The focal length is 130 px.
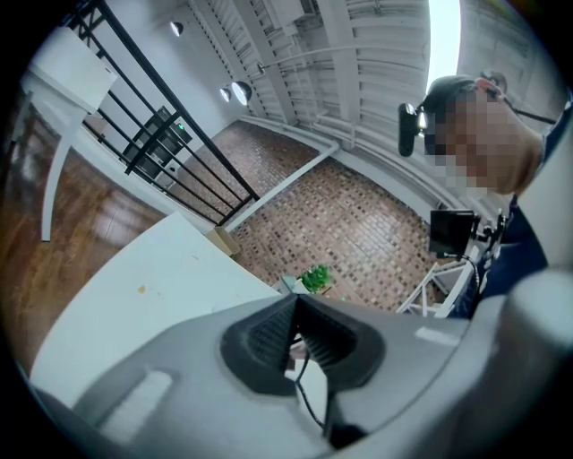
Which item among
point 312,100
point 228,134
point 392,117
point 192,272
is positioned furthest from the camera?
point 228,134

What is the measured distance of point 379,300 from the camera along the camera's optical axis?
1096 millimetres

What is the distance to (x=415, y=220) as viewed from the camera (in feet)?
4.156

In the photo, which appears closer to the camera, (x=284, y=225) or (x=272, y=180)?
(x=284, y=225)

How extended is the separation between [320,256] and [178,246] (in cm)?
135.1

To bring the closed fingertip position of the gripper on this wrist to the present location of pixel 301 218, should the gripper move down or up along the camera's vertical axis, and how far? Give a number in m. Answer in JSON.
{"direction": "up", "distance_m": 0.151}

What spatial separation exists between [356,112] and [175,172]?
5.927 metres

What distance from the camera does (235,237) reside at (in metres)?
1.912

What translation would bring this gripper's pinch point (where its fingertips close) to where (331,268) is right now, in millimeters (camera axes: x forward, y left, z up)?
(1264, -408, -403)

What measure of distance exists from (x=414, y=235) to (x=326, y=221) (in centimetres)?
106.1

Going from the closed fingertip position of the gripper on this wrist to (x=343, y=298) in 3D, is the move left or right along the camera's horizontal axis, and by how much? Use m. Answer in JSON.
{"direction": "right", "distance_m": 0.499}

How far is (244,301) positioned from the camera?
1.246ft

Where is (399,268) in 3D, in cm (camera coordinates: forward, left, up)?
(115.0, -110.9, -44.3)

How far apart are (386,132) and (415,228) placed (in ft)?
4.447

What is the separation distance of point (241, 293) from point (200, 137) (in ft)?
4.717

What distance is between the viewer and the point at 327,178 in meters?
1.869

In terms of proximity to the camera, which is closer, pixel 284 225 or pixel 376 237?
pixel 376 237

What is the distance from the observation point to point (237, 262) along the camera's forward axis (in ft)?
5.685

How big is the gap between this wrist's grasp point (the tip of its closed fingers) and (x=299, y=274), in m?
1.424

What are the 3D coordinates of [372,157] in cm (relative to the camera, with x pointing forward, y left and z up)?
(185.8, -127.7, 110.6)

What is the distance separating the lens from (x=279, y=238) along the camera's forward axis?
66.84 inches

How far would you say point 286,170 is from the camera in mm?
2186

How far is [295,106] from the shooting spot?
7.996 ft

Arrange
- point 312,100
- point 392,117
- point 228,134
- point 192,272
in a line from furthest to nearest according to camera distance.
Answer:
1. point 228,134
2. point 312,100
3. point 392,117
4. point 192,272

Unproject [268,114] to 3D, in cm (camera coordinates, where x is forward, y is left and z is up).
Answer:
(353.1, 78.1, 354.5)

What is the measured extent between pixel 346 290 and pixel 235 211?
1.759 m
